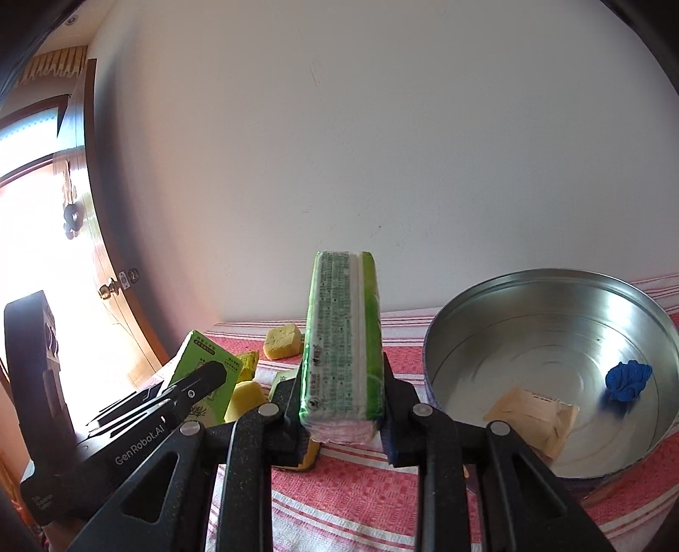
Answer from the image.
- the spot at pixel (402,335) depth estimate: 34.2 centimetres
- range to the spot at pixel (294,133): 34.6 centimetres
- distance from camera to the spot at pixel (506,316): 27.2 centimetres
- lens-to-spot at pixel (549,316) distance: 24.5 centimetres
